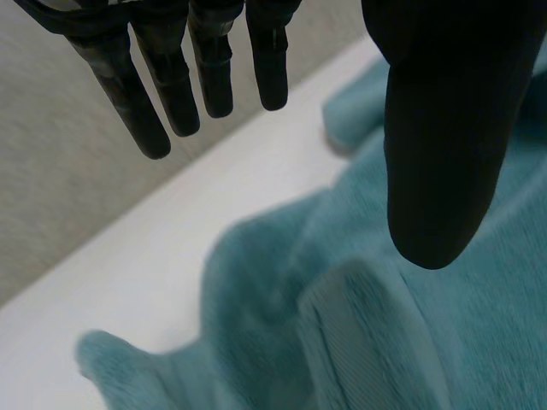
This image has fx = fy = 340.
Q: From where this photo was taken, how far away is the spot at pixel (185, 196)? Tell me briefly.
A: I'd say 57.5cm.
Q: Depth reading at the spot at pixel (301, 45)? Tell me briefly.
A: Estimated at 78.1cm.
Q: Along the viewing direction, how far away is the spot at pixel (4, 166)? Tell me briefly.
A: 54.2cm or so.
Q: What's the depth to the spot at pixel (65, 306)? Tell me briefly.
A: Roughly 46.6cm from the viewpoint.
